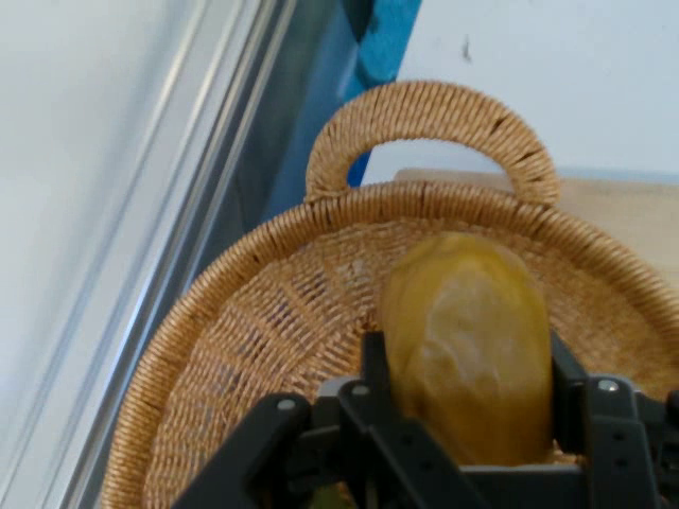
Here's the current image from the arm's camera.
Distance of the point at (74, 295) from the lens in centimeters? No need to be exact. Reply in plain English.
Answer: The range from the camera to the point at (74, 295) is 44 centimeters.
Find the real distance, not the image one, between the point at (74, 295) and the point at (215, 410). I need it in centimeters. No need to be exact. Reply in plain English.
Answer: The direct distance between the point at (74, 295) and the point at (215, 410) works out to 16 centimeters.
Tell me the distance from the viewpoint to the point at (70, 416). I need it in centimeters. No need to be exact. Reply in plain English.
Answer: Measured from the camera, the point at (70, 416) is 40 centimeters away.
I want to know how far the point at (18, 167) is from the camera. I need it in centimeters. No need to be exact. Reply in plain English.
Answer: The camera is separated from the point at (18, 167) by 42 centimeters.
